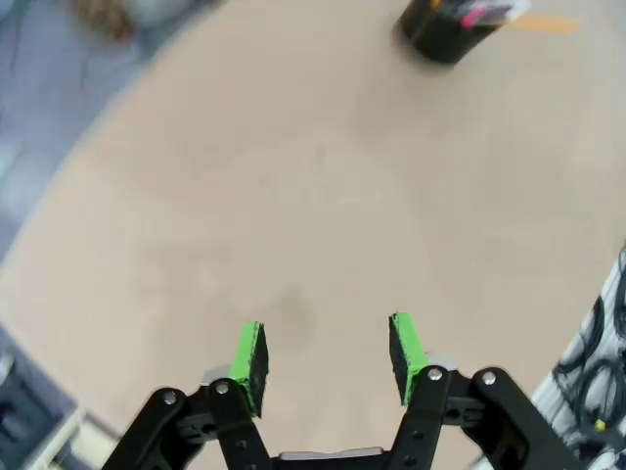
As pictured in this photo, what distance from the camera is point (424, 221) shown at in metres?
0.33

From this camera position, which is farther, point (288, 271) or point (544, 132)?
point (544, 132)

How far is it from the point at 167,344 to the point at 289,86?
0.874ft

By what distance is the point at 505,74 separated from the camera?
0.34m

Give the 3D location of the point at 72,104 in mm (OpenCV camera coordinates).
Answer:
(-917, -518, 1066)

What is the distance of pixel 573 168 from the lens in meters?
0.36

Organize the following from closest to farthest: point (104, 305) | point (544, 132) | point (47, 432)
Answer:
point (104, 305) → point (544, 132) → point (47, 432)

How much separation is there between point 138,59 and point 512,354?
1413 mm

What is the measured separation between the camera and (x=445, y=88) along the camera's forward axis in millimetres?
329

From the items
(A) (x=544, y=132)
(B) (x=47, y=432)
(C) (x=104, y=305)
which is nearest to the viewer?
(C) (x=104, y=305)

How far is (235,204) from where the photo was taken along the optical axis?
307mm

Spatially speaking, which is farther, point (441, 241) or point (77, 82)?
point (77, 82)

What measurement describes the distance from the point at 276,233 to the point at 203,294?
8.6 cm

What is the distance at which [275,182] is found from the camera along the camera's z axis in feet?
1.02

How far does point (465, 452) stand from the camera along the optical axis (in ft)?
1.18

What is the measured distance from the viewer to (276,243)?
1.026 feet

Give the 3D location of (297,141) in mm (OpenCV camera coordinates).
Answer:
(-13, -89, 311)

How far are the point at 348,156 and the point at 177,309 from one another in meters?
0.21

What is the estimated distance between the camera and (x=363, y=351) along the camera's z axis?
0.33 m

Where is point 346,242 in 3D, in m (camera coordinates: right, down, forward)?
(0.031, 0.002, 0.321)

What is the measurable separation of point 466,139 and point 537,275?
0.18 m

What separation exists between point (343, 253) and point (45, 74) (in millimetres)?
1492
